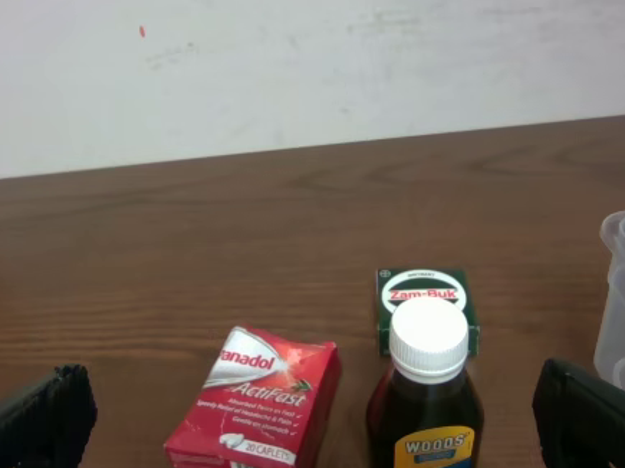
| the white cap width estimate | 1 in. |
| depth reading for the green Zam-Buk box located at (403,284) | 13 in. |
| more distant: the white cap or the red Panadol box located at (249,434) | The red Panadol box. |
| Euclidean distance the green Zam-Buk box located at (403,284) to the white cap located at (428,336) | 6 in. |
